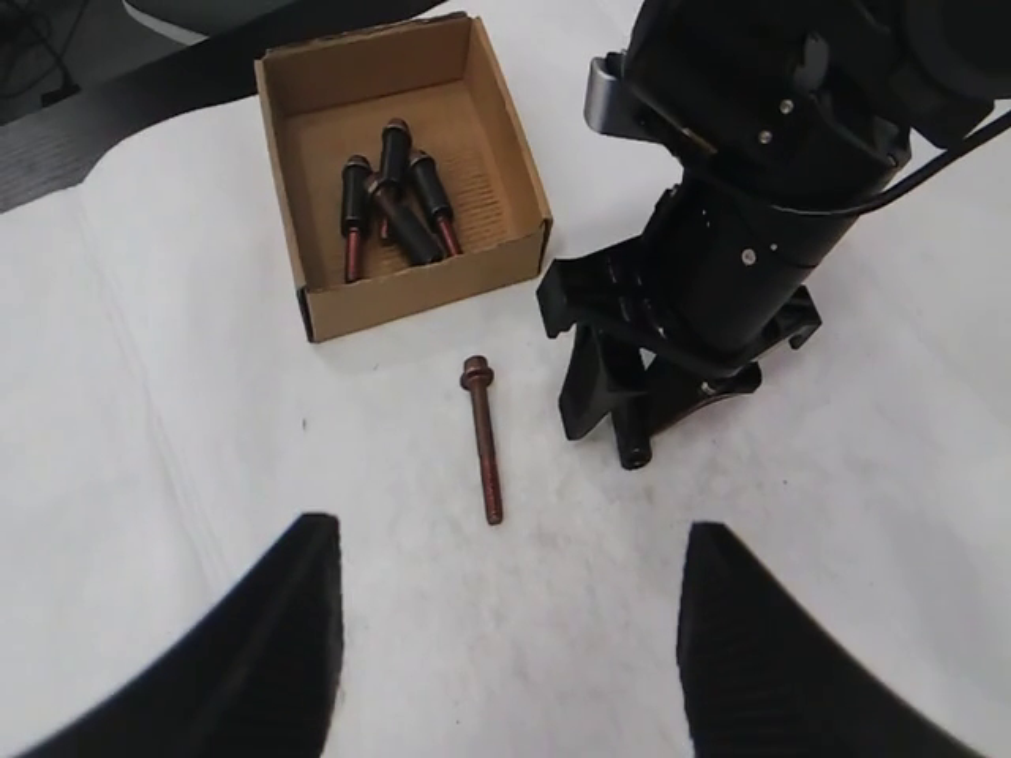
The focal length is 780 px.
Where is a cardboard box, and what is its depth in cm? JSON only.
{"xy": [430, 71], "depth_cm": 45.9}
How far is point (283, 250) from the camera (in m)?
0.420
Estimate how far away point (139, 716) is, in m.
0.073
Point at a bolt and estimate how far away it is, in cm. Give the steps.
Location: (479, 375)
Endpoints: (475, 356), (486, 513)
Span in the image = √((486 − 475)² + (513 − 356)²) = 157 px
Physical span ≈ 7.6 cm
Distance = focal length × physical span ÷ span in the image = 780 × 7.6 ÷ 157 = 37.8 cm
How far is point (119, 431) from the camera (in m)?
0.375
